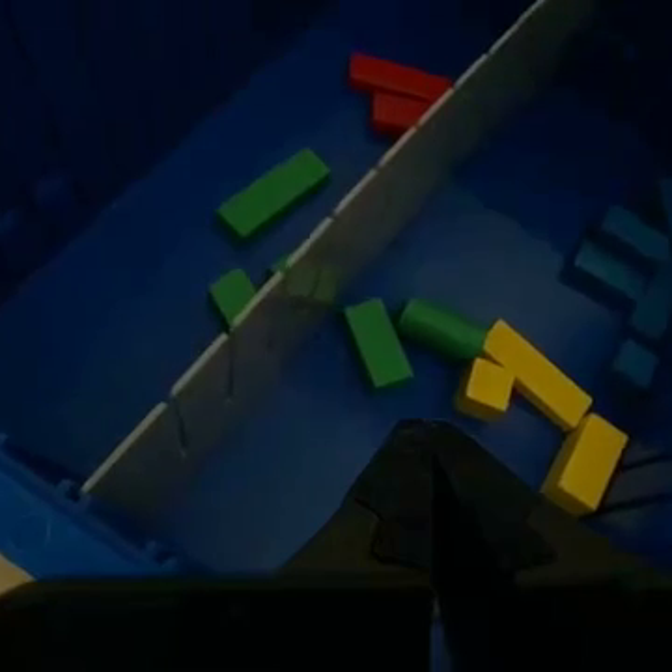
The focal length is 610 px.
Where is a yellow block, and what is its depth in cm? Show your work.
Pixel: (546, 385)
Edge pixels: (487, 334), (581, 418)
Span in pixels = √((581 − 487)² + (418 − 334)²) = 126 px
Actual span ≈ 8.8 cm
Distance = focal length × actual span / span in pixels = 610 × 8.8 / 126 = 42.6 cm
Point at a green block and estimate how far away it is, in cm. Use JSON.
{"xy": [297, 176], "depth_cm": 44.6}
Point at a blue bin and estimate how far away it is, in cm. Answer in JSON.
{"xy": [23, 139], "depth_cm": 31.4}
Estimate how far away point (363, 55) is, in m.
0.505
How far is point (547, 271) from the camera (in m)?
0.476
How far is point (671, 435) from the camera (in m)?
0.368
